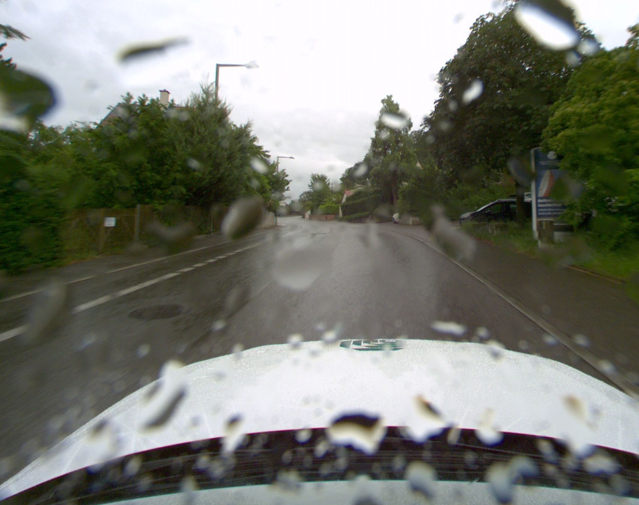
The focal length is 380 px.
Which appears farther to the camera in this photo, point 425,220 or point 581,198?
point 425,220

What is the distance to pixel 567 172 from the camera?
851cm

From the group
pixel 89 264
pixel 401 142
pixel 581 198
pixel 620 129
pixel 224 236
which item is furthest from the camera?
pixel 401 142

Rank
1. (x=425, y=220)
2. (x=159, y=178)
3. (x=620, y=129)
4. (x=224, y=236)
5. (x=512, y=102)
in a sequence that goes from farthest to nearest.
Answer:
(x=425, y=220) > (x=224, y=236) > (x=159, y=178) > (x=512, y=102) > (x=620, y=129)

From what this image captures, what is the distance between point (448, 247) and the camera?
11.4 m

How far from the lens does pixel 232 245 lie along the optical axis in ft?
46.2

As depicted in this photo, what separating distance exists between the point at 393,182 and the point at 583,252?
40527 mm

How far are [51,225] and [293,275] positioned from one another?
5496 mm

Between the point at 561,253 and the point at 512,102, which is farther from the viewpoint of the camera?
the point at 512,102

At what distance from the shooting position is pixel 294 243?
14.1m

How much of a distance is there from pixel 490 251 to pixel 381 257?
2.94 metres

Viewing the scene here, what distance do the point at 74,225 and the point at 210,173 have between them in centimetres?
531

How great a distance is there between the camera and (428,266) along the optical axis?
8.41 meters

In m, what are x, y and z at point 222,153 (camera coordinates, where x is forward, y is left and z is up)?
(14.62, 3.61, 3.74)

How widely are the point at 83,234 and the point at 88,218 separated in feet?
1.40

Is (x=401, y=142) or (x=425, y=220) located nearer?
(x=425, y=220)

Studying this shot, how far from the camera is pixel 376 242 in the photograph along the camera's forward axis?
554 inches

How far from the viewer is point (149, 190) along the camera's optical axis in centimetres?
1357

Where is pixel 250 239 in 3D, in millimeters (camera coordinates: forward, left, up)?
(16752, 2836, 625)

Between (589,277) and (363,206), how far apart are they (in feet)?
152

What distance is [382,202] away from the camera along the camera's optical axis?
46.9m

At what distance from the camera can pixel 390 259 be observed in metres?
9.59

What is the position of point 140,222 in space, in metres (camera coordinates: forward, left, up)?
(12.82, 5.56, 1.01)
